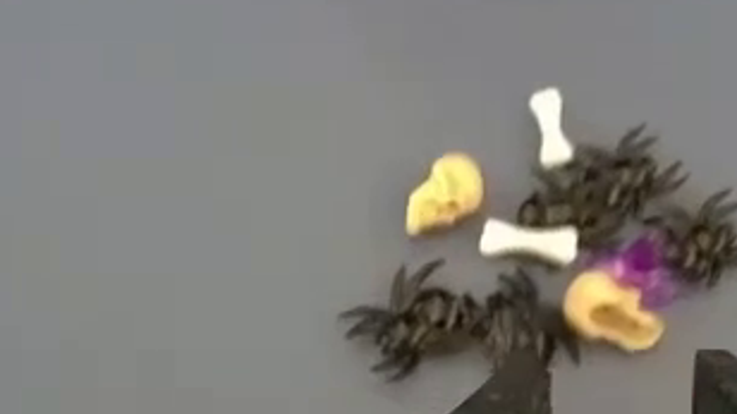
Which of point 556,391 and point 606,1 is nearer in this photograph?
point 556,391

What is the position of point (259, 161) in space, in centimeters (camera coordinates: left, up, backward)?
(2.8, 1.2, -21.8)

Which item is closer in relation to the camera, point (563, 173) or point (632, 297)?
point (632, 297)

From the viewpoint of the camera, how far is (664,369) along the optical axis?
17.5cm

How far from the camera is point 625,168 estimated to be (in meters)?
0.205

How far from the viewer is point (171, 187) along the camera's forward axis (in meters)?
0.216

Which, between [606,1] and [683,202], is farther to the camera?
[606,1]

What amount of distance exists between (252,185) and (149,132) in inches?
1.34

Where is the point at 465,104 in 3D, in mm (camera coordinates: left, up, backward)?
(-28, 30, -224)

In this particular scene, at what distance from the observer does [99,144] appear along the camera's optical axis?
0.226 m

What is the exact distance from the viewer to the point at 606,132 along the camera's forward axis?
0.215 m

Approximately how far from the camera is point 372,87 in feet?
0.756

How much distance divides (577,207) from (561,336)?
0.121ft

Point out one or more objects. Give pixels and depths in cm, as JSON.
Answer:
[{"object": "Halloween decoration", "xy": [568, 245], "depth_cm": 18.9}]

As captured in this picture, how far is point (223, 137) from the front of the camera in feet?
0.735

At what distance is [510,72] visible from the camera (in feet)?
0.754

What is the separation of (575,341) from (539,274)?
2.0cm

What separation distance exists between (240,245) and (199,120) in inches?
1.69
